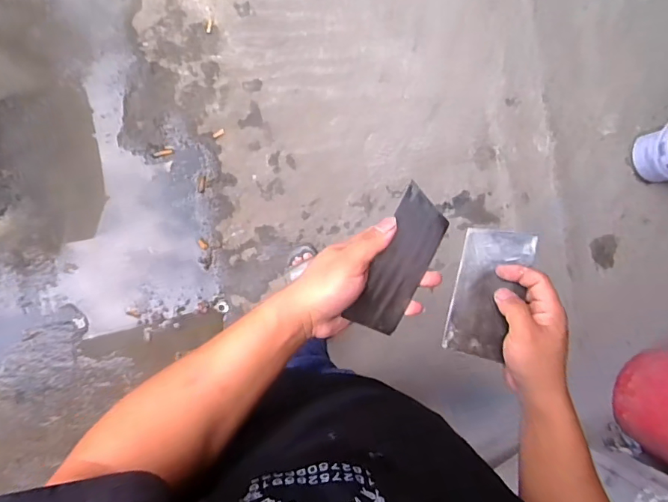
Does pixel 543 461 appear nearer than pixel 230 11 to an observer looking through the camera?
Yes

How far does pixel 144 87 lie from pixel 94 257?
48.1 cm

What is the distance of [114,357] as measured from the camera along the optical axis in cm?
132.8

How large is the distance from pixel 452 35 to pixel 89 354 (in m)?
1.323

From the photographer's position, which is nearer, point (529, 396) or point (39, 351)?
point (529, 396)

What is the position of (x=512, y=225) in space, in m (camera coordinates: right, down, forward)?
(0.506, -0.071, 1.317)

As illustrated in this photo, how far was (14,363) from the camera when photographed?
4.234ft

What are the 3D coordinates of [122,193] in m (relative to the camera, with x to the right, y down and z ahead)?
(-0.566, -0.154, 1.308)

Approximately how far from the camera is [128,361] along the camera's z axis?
133.2cm

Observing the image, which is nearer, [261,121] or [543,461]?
[543,461]

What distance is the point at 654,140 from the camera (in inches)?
49.17

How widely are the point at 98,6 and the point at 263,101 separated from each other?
500 mm

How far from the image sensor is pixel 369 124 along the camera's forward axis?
51.50 inches

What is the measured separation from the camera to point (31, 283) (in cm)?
129.2

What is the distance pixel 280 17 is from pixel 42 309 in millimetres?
1014

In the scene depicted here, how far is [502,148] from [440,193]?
21.7 cm

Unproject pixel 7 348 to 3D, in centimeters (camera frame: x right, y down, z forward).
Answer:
(-84.9, 25.5, 128.8)

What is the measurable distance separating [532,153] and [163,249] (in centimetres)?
105.7

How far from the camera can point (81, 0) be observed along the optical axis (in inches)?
51.42

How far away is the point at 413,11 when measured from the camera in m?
1.287

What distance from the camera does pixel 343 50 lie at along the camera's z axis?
131.8 cm
